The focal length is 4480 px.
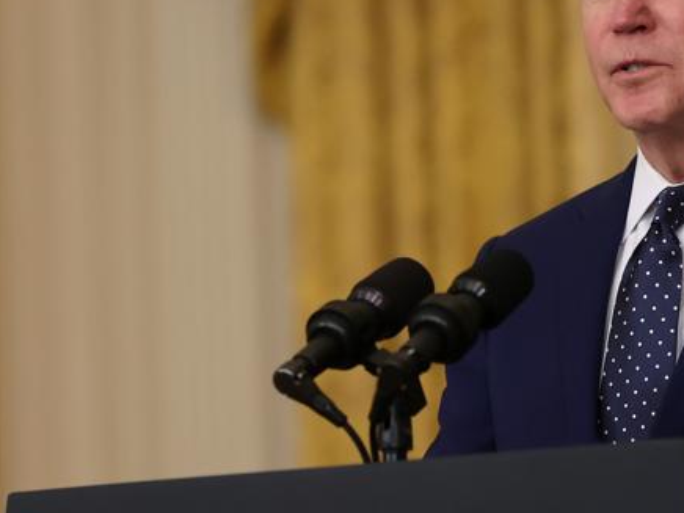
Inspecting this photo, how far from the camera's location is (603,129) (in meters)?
13.9

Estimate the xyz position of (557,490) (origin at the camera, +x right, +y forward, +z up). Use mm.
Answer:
(203, 4225, -220)

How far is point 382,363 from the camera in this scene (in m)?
4.91

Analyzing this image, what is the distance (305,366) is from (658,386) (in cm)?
123

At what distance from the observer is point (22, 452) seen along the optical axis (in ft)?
44.5

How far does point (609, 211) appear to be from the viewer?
6.68m

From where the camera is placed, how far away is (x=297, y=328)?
14.7m

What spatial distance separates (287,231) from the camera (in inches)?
590

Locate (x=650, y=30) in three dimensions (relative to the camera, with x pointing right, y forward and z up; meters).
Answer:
(0.45, 6.48, 0.33)

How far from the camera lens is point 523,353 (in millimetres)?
6392

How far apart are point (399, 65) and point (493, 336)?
8.10m

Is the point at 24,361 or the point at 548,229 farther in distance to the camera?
the point at 24,361

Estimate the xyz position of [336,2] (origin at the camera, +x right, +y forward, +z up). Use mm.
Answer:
(-18, 14780, 838)

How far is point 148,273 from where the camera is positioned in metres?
14.3

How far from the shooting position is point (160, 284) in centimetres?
1432

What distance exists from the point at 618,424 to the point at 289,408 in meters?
8.57

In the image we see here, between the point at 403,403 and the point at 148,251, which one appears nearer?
the point at 403,403

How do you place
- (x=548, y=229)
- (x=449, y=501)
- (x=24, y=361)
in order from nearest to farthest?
(x=449, y=501)
(x=548, y=229)
(x=24, y=361)

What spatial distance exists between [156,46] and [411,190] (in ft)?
3.13

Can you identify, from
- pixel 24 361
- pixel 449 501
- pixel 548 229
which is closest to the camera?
pixel 449 501

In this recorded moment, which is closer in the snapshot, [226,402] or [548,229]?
[548,229]

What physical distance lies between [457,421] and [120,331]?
24.5 ft

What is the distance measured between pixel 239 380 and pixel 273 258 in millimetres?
558
